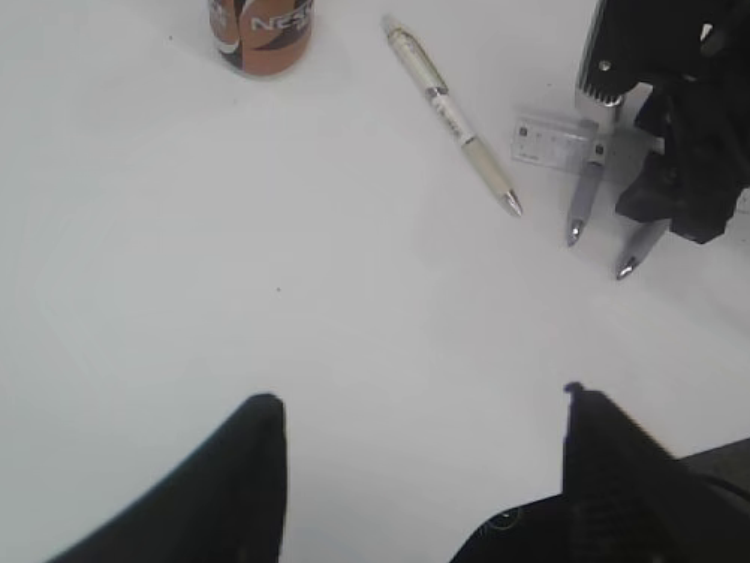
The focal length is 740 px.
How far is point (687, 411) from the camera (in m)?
0.445
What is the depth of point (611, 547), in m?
0.097
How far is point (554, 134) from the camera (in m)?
0.470
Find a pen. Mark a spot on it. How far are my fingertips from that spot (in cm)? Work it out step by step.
Where the fingertips would meet: pixel (428, 445), depth ~ 12.0 cm
Pen: pixel (407, 50), depth ~ 45.7 cm
Forward = object depth - fingertip depth = 45.7 - 12.0 = 33.7 cm
Right of the fingertips ~ -0.6 cm
Down from the fingertips ~ -15.6 cm
Total distance = sqrt(forward**2 + right**2 + down**2) = sqrt(33.7**2 + (-0.6)**2 + (-15.6)**2) = 37.1 cm
